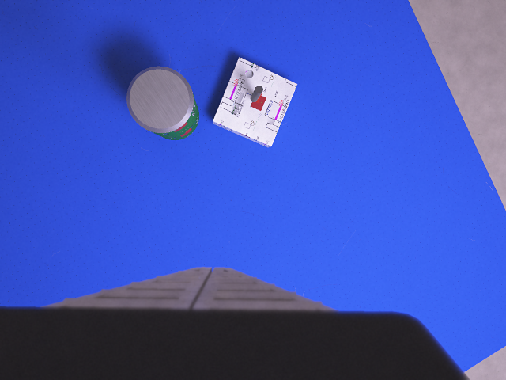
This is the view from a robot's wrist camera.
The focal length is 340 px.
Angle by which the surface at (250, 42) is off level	0°
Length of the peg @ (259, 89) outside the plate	5.7 cm
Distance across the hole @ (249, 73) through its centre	1.1 cm
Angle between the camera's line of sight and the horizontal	82°
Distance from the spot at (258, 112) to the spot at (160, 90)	14.2 cm
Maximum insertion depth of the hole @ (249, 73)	0.7 cm
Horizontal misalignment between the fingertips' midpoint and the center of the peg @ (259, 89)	12.9 cm
